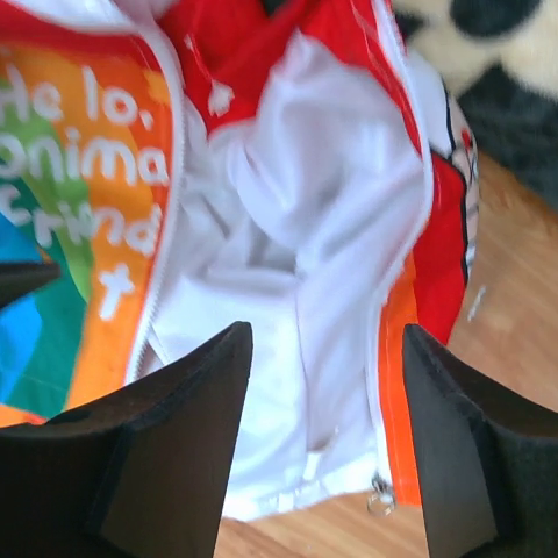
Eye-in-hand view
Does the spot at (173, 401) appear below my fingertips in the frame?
yes
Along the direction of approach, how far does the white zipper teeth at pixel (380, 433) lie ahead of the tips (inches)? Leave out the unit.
1.4
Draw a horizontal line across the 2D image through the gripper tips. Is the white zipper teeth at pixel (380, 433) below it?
yes
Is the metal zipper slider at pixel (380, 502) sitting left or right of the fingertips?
right
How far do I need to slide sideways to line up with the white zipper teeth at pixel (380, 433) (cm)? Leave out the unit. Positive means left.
-3.0
